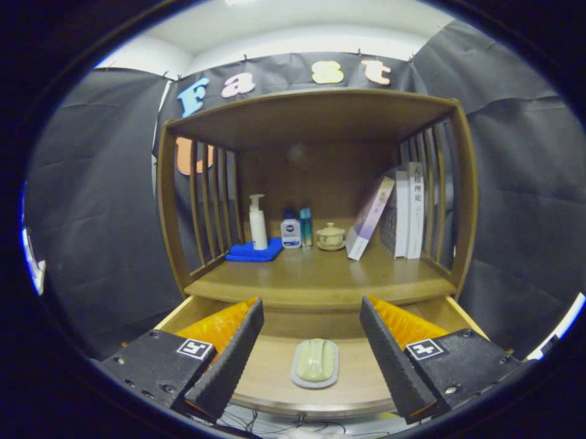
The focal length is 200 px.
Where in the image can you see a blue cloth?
(251, 252)

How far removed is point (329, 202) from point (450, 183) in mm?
726

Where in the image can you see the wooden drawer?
(278, 377)

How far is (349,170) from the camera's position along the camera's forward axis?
574 millimetres

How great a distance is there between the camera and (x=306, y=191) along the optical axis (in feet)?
2.005

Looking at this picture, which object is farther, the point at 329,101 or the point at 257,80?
the point at 257,80

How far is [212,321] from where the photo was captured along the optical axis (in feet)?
0.322

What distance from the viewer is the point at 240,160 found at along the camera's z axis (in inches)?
24.76

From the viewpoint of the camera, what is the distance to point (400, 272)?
355 mm

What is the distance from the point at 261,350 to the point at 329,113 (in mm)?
542

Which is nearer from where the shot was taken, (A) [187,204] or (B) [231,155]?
(B) [231,155]

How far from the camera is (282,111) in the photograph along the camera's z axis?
0.324 meters

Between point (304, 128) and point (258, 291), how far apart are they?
426 mm

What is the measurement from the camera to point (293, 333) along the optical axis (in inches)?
13.10

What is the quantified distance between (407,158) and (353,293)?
462mm

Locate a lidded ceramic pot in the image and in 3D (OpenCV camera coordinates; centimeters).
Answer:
(330,237), at (10.4, 5.8, 53.9)

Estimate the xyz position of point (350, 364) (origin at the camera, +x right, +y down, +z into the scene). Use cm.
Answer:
(8.5, 27.8, 22.5)

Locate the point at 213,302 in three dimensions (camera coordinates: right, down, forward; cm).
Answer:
(-18.8, 21.7, 38.9)

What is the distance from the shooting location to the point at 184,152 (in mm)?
971

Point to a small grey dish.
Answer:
[315, 385]

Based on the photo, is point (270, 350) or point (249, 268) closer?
point (270, 350)

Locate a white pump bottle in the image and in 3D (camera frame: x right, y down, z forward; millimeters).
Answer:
(257, 222), at (-105, 9, 573)
